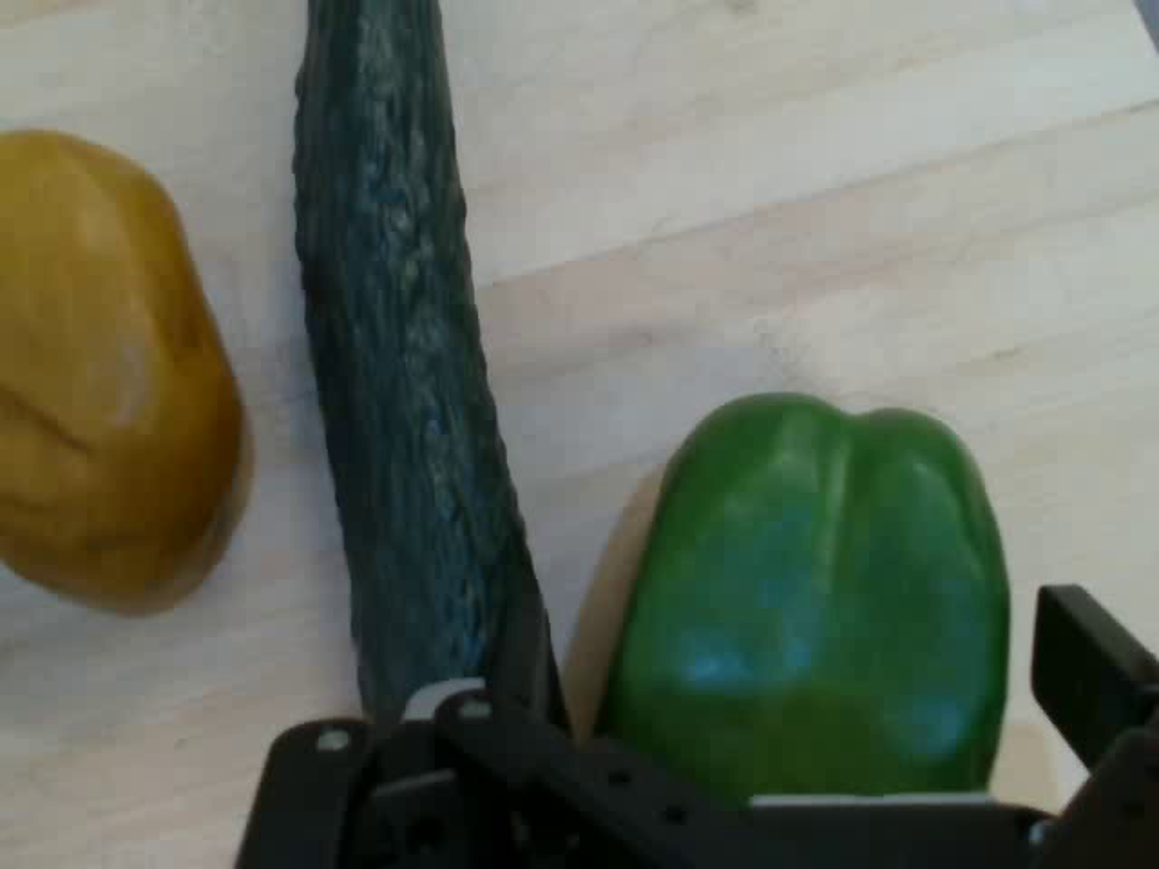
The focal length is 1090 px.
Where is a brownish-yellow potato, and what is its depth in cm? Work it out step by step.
Location: (98, 364)
Edges: (124, 156), (124, 609)
Size in pixels = 609 - 156 = 453 px
Actual size ~ 8.7 cm
Depth = focal length * actual size / size in pixels = 1090 * 8.7 / 453 = 20.9 cm
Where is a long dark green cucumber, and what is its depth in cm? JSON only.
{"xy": [388, 364], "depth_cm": 21.4}
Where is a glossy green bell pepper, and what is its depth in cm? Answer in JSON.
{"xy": [815, 582], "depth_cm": 18.4}
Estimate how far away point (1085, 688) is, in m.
0.155
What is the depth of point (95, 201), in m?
0.201
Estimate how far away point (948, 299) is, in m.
0.252
